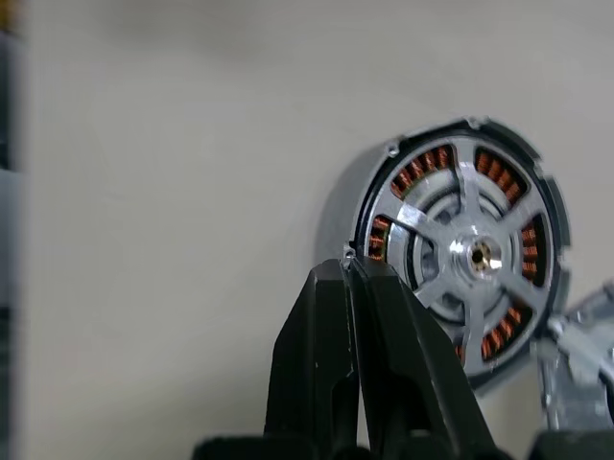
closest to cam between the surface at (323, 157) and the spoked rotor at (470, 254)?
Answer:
spoked rotor at (470, 254)
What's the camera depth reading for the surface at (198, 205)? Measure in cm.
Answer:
12.7
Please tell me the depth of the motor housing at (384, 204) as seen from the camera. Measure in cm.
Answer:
12.2
